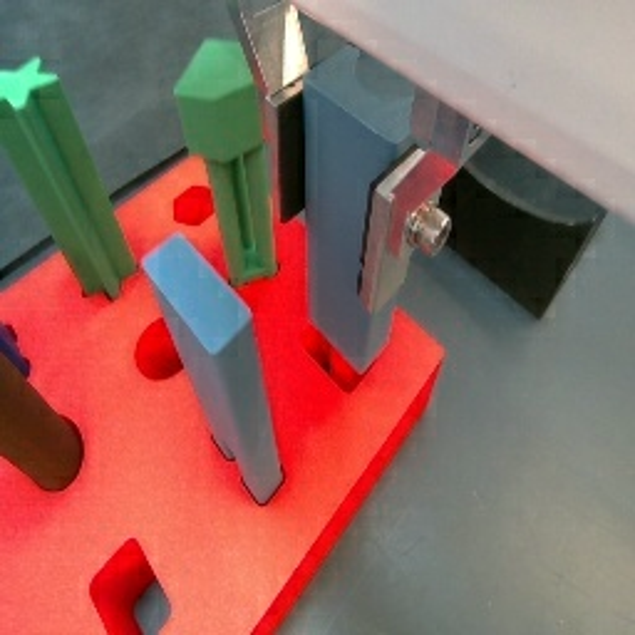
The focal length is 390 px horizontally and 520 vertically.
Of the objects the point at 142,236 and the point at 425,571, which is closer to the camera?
the point at 425,571

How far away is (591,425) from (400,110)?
0.232 m

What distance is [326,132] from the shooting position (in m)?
0.129

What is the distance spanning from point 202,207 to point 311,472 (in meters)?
0.190

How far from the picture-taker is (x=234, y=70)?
177 millimetres

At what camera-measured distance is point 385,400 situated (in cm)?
21.2

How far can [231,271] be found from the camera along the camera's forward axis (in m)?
0.243

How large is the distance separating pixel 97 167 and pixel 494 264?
0.353 m

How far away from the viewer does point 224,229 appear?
0.223 meters

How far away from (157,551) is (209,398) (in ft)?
0.241

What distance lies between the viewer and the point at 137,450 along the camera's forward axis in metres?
0.202

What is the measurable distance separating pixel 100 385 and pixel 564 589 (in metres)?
0.273

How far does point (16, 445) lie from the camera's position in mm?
164

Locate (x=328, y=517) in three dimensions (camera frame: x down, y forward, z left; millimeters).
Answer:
(70, 185, -9)

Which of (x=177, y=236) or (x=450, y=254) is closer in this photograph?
(x=177, y=236)

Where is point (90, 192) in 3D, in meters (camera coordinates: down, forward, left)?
(-0.054, 0.215, 0.123)

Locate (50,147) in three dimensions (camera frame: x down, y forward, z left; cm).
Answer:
(-6.4, 18.9, 12.7)

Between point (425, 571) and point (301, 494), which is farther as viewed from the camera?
point (425, 571)

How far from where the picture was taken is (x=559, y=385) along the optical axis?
10.55 inches

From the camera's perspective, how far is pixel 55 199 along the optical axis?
0.676ft

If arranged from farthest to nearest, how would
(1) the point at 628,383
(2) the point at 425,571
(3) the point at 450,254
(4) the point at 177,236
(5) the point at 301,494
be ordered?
(3) the point at 450,254, (1) the point at 628,383, (2) the point at 425,571, (5) the point at 301,494, (4) the point at 177,236

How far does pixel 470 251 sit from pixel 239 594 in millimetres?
256

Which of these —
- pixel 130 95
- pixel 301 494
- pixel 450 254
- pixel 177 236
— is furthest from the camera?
pixel 130 95
